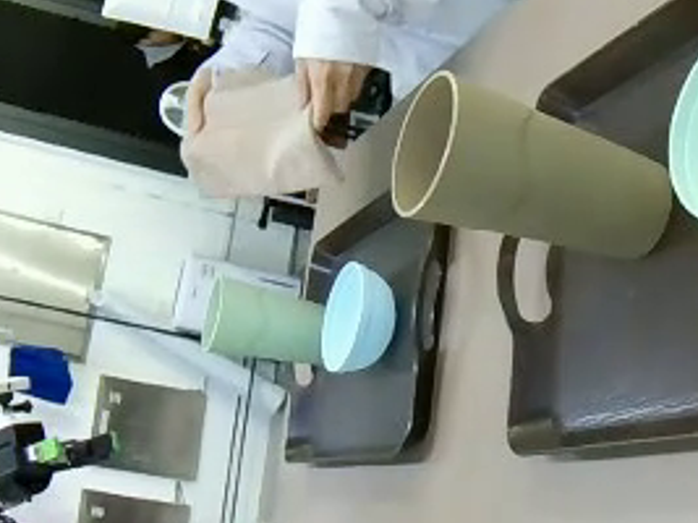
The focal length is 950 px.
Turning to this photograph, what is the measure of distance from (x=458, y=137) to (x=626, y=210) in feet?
0.41

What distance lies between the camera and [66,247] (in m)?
4.14

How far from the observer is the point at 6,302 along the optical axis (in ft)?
13.24

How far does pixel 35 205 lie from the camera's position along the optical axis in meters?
4.14

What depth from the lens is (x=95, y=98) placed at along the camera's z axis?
14.133 ft

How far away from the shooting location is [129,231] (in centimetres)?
422.9

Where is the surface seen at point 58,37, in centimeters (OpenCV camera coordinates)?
(-138.3, -104.2, 428.5)

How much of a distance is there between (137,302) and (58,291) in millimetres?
356

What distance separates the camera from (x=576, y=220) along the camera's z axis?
565mm

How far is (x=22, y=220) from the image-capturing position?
4.11 metres

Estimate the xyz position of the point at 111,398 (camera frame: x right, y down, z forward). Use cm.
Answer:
(-105.6, 58.9, 408.6)

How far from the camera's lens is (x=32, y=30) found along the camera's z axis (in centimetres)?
425.0

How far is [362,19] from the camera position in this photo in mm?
946

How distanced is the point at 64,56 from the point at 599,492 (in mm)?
4089

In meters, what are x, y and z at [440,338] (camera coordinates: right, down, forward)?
(0.090, 0.077, 0.942)
